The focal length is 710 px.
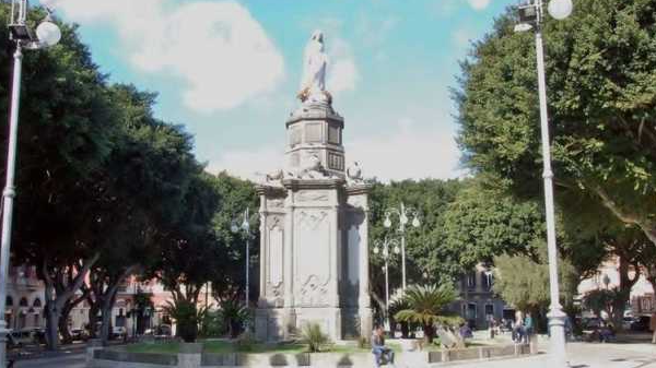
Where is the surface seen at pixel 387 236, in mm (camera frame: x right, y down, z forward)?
(4653, 4097, 55519)

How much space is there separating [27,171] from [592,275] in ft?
134

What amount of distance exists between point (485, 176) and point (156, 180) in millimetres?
16853

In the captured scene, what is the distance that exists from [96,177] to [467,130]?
1839 cm

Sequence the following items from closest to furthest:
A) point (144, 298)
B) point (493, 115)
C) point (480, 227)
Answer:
point (493, 115)
point (480, 227)
point (144, 298)

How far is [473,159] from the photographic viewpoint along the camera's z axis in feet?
76.2

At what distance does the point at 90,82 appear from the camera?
26.5m

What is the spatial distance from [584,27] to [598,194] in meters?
6.19

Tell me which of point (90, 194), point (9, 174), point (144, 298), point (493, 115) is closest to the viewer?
point (9, 174)

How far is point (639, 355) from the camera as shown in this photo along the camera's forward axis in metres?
27.2

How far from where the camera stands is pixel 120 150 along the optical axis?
33.6 metres

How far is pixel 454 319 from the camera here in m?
23.4

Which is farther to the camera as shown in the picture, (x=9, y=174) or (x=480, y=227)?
(x=480, y=227)

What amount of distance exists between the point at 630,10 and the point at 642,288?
209 feet

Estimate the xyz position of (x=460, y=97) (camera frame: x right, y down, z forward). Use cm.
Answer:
(477, -310, 2550)

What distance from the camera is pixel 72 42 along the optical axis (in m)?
27.5

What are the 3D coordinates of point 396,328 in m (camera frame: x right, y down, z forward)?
(3.54, 7.46, 36.79)

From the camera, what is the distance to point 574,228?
2893 cm

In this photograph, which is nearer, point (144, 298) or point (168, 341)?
point (168, 341)

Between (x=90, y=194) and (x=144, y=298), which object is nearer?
(x=90, y=194)

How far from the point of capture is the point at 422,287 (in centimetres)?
2405

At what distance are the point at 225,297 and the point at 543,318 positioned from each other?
27.2 meters

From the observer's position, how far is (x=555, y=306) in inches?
560
